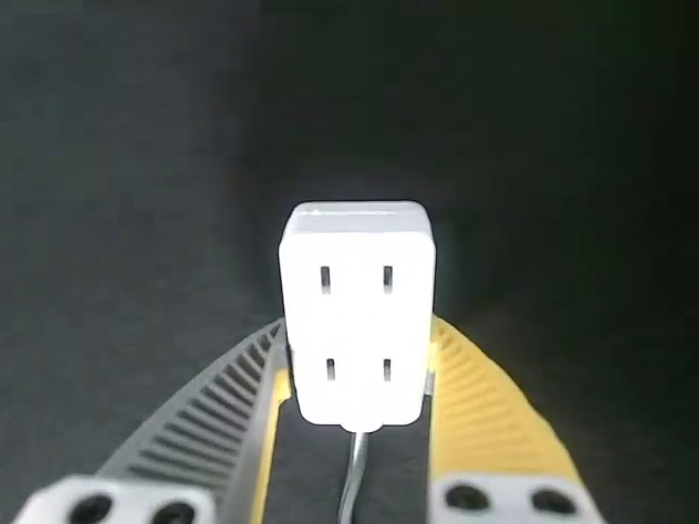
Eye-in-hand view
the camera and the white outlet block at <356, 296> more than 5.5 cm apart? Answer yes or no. Yes
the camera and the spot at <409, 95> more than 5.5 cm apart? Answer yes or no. Yes
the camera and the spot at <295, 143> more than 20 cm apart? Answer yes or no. No
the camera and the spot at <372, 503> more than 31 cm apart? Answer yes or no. No
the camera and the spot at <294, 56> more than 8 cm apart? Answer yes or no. Yes
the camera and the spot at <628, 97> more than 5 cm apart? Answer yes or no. Yes
